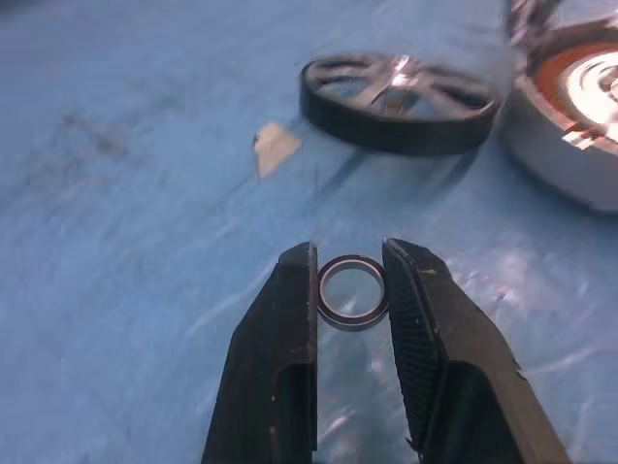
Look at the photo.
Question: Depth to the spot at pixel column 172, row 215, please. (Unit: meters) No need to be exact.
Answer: The depth is 0.17 meters.

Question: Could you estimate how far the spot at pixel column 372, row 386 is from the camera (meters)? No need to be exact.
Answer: 0.12 meters from the camera.

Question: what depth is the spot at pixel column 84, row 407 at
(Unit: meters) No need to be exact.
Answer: 0.13 meters.

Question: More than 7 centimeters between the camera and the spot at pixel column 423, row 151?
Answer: yes

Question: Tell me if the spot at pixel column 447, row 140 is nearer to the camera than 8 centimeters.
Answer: no

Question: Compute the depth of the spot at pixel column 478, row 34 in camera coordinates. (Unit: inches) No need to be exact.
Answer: Close to 9 inches.

